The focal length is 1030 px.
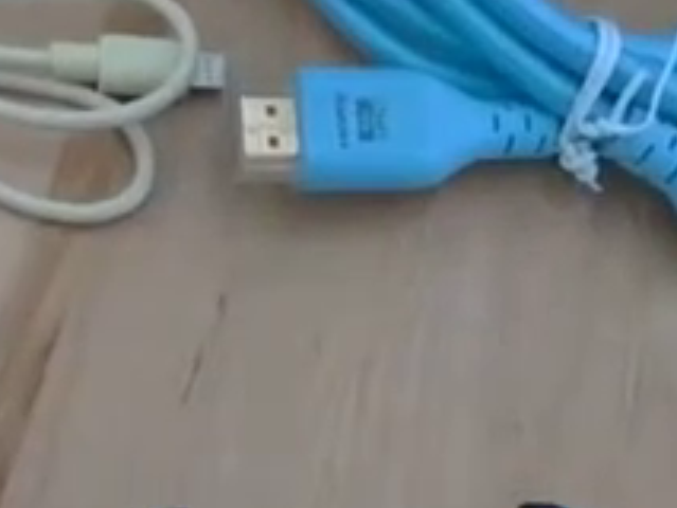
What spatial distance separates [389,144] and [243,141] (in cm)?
2.3

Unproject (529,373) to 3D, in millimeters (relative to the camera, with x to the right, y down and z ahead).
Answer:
(31, 20, 170)

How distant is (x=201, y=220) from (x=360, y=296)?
0.096 ft

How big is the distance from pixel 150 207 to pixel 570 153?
7.1 cm

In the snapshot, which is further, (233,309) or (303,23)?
(303,23)

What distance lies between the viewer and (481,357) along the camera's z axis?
170mm

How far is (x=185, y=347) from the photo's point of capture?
162 millimetres

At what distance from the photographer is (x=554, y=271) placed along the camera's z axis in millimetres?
179

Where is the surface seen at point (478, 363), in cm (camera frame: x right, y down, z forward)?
(2.2, 1.8, 16.9)

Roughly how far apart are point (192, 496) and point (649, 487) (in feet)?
0.239

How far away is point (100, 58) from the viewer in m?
0.174

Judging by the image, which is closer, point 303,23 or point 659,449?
point 659,449

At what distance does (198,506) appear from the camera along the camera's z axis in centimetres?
15.1

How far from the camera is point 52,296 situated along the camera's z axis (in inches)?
6.35

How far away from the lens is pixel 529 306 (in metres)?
0.176

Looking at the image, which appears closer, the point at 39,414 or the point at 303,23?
the point at 39,414

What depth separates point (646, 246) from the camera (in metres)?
0.185

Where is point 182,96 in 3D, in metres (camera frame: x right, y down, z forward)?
(-0.028, -0.027, 0.181)

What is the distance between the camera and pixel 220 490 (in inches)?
6.02

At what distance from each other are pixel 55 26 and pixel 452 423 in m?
0.097

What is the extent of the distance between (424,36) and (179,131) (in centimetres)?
4.4
